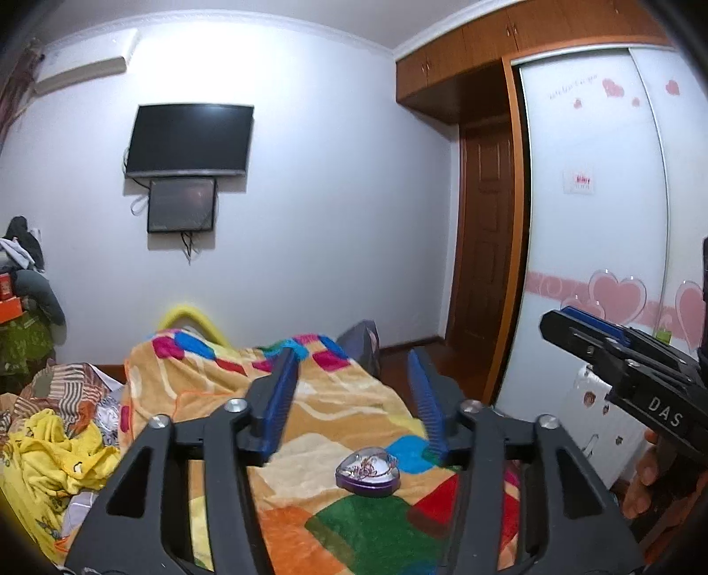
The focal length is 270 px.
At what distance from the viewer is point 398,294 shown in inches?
83.17

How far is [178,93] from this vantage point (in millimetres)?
1048

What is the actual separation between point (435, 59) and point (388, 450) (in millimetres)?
2129

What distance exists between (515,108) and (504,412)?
62.16 inches

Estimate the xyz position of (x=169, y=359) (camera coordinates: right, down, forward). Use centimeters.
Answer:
(-51.9, 20.7, 61.0)

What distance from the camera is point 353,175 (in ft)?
5.662

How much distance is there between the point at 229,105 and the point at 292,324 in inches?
55.85

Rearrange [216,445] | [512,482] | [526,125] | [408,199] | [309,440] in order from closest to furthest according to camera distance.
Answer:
[216,445] < [512,482] < [309,440] < [526,125] < [408,199]

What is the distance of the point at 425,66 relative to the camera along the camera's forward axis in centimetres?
142.7

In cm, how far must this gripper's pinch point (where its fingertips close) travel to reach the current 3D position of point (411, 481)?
37.1

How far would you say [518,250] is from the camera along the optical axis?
1086mm

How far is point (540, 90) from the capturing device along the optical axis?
842 millimetres

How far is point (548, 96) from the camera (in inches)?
31.95

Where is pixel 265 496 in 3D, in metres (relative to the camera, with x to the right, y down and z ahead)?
(-0.139, 0.327, 0.311)

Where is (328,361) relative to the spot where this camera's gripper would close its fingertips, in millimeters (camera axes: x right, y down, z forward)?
(-94, 231, 794)

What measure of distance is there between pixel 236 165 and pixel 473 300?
1.961 meters

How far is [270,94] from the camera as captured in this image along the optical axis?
52.51 inches

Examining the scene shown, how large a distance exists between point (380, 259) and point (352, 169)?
2.202ft

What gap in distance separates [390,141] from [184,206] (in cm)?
147.1

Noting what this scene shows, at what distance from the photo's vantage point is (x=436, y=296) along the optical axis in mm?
2351

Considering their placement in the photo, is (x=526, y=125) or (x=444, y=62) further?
(x=444, y=62)

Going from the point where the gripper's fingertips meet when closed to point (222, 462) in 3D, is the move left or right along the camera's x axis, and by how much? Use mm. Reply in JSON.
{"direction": "left", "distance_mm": 38}

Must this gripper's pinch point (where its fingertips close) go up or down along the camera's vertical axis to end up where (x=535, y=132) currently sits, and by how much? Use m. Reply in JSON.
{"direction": "up", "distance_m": 0.773}

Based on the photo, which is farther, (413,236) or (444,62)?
(413,236)

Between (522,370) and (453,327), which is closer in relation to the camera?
(522,370)

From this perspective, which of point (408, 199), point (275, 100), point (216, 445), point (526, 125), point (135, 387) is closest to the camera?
point (216, 445)

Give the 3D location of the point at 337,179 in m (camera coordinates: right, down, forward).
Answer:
(-0.112, -0.687, 1.679)
